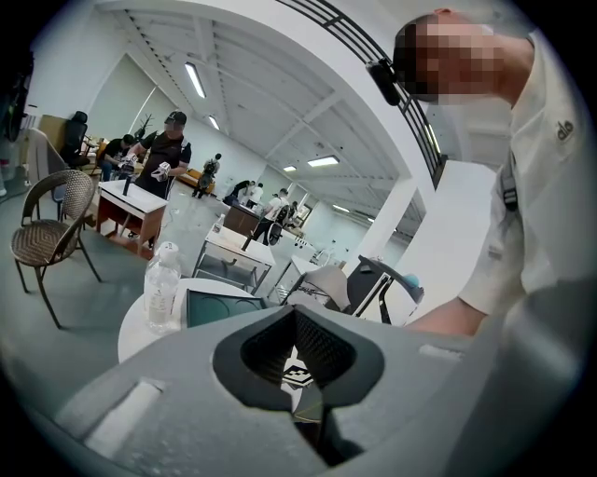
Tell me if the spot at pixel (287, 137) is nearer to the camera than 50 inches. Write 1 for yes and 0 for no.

0

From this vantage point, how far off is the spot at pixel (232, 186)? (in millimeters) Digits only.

5394

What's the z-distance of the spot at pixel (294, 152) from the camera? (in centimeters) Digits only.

402.4

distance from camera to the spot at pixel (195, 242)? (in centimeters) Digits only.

221.4

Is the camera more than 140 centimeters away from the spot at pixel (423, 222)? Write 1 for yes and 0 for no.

1

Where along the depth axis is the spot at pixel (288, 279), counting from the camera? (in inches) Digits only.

118.7

